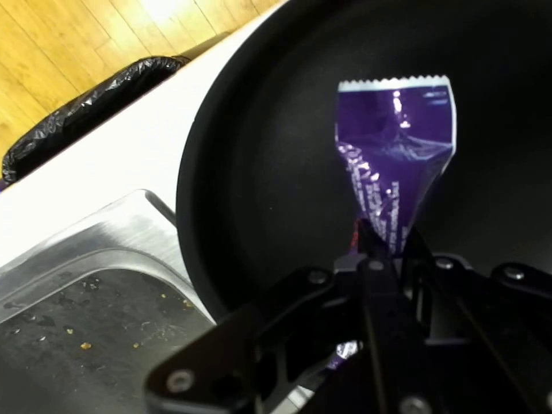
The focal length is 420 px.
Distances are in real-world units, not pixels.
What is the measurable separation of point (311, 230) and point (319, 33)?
0.379ft

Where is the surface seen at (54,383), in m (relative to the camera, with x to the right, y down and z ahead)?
(-0.296, 0.237, 0.593)

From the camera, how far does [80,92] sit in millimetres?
1341

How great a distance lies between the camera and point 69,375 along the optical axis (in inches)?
23.44

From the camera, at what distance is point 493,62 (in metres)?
0.211

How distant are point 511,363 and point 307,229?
188 mm

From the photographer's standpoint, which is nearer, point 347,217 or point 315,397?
point 315,397

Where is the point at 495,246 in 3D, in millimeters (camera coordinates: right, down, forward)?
(144, 26, 267)

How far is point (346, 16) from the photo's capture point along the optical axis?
201 mm

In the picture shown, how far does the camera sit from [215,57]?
23.2cm

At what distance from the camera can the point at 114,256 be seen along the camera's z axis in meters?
0.320

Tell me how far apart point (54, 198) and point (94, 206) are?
0.026 meters

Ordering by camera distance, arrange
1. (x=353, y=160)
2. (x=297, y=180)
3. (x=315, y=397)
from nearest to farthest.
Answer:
(x=315, y=397) → (x=353, y=160) → (x=297, y=180)

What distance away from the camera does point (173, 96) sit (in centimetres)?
24.5

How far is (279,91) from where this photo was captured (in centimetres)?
22.1

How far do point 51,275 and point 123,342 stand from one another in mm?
263

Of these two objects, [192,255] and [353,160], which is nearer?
[353,160]
